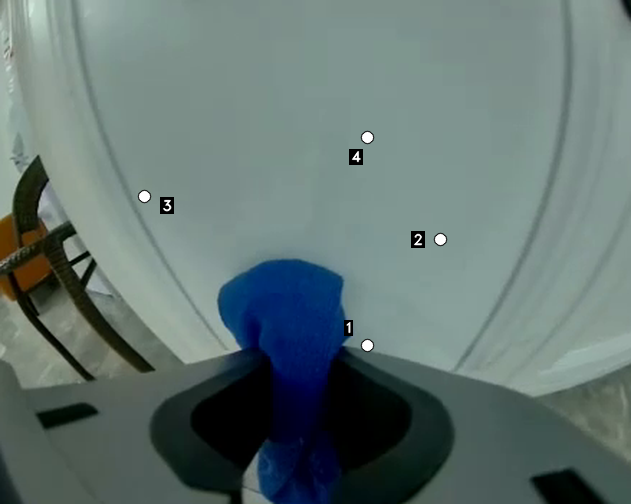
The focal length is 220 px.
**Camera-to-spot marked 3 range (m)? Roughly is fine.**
0.10 m

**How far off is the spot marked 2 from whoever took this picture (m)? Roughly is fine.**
0.08 m

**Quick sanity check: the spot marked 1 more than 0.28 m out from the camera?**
no

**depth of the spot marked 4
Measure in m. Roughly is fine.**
0.07 m

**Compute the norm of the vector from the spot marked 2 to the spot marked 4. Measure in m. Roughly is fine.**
0.05 m

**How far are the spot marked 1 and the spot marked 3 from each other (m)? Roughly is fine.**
0.17 m

